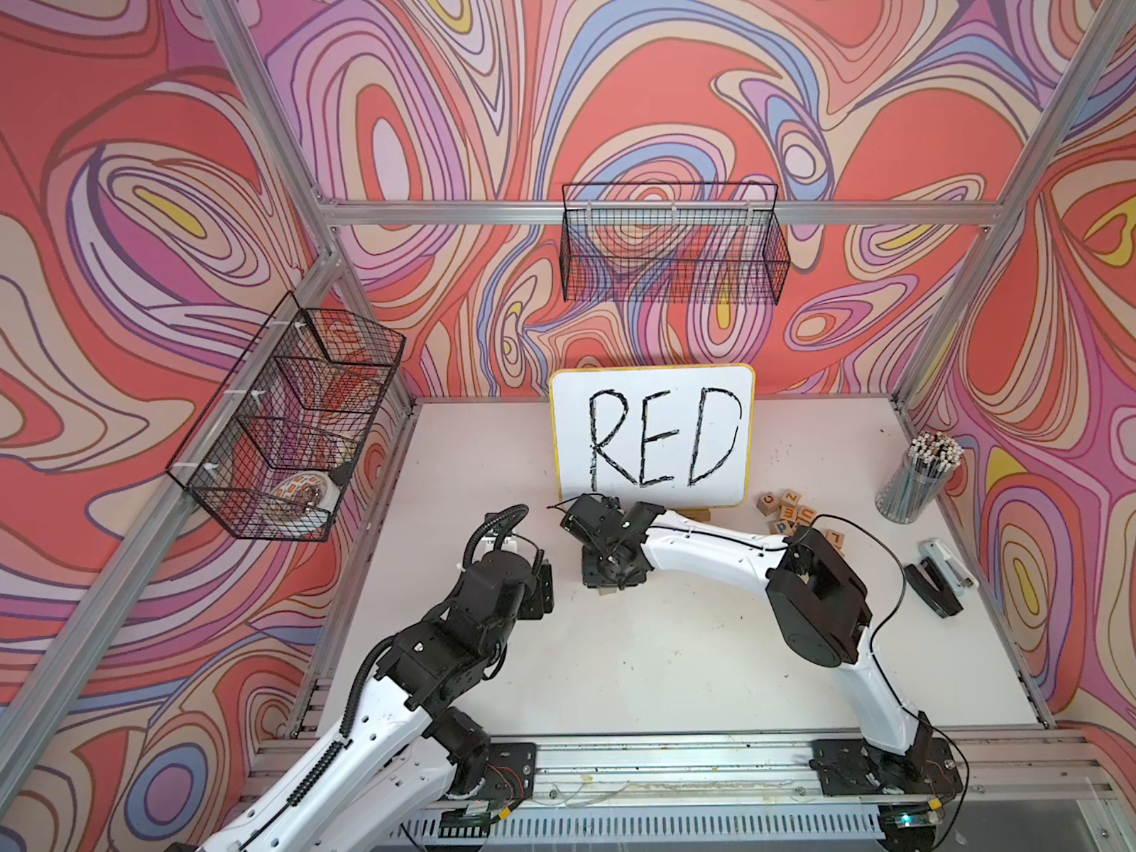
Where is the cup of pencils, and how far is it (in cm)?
(929, 458), 88.9 cm
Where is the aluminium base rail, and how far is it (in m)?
(648, 794), 0.739 m
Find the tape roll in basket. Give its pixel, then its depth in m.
(319, 490), 0.727 m
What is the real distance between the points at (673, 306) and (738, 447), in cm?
35.4
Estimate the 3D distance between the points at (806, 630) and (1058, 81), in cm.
89.7
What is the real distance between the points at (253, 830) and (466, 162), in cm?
90.5
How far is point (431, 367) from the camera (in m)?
1.19
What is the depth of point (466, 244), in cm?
97.3
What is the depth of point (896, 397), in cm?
124.8
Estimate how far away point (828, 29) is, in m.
0.74
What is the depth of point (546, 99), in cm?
80.4
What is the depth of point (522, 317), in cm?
110.2
